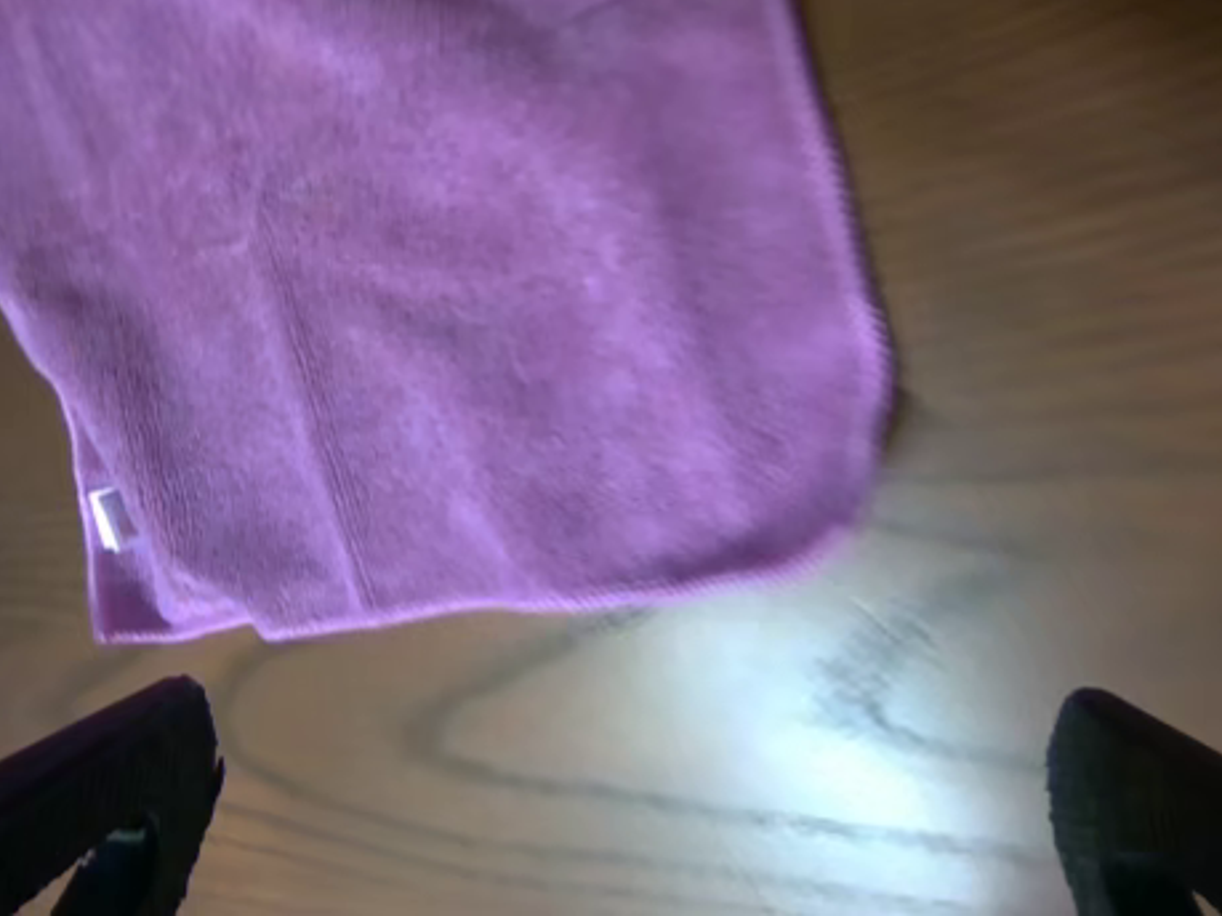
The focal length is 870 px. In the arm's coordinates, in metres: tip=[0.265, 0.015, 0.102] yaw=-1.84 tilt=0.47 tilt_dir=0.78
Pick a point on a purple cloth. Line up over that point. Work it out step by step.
Purple cloth: at (403, 206)
Where the gripper would land: (829, 494)
Offset right in the image ≈ -0.117 m
Offset up in the image ≈ 0.066 m
Image right, in the arm's axes = (cos(yaw), sin(yaw)) = (cos(-1.84), sin(-1.84)) = (-0.266, -0.964)
Image up, in the arm's axes = (-sin(yaw), cos(yaw)) = (0.964, -0.266)
Move = offset right · image right + offset up · image up = -0.117 · (-0.266, -0.964) + 0.066 · (0.964, -0.266) = (0.095, 0.095) m
Goal = tip + move = (0.265, 0.015) + (0.095, 0.095) = (0.360, 0.110) m
Length of the move = √(0.095² + 0.095²) = 0.134 m
Lined up already (within 0.02 m)? 0.134 ≥ 0.02, so no
